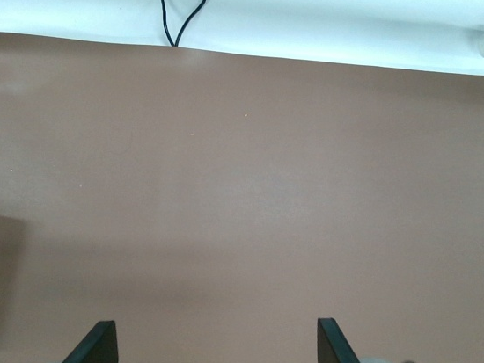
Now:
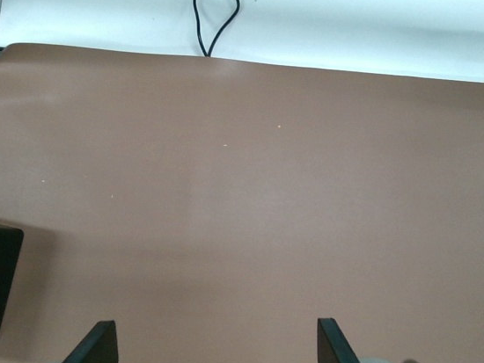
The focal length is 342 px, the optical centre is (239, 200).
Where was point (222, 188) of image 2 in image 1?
[189, 176]
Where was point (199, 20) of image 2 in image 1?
[165, 10]
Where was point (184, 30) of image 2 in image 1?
[151, 20]
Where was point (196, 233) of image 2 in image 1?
[164, 221]
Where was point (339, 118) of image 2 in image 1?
[305, 107]
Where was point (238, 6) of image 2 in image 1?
out of view
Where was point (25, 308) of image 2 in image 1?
out of view
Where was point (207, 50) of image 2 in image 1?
[174, 40]
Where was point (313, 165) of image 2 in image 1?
[279, 153]
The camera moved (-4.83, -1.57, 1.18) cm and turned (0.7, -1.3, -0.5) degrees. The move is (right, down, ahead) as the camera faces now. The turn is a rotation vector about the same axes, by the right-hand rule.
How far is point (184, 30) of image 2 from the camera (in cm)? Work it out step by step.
Match in image 1: (151, 20)
Lens distortion: small
Corrected for the turn = (151, 20) rotated by (-0.7, 1.3, 0.5) degrees = (161, 26)
Shift in x = 161 - 184 = -23 px
Pixels from centre = 161 - 239 = -78 px
Depth = (focal length × move right - pixels from centre × move ahead) / shift = (342 × (-4.83) - (-78) × 1.18) / (-23) = (-1651.86 - (-92.04)) / (-23) = -1559.82 / (-23) = 67.8 cm
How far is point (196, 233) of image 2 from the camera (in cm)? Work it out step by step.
Match in image 1: (164, 221)
Lens distortion: small
Corrected for the turn = (164, 221) rotated by (-0.7, 1.3, 0.5) degrees = (172, 224)
Shift in x = 172 - 196 = -24 px
Pixels from centre = 172 - 239 = -67 px
Depth = (focal length × move right - pixels from centre × move ahead) / shift = (342 × (-4.83) - (-67) × 1.18) / (-24) = (-1651.86 - (-79.06)) / (-24) = -1572.8 / (-24) = 65.5 cm
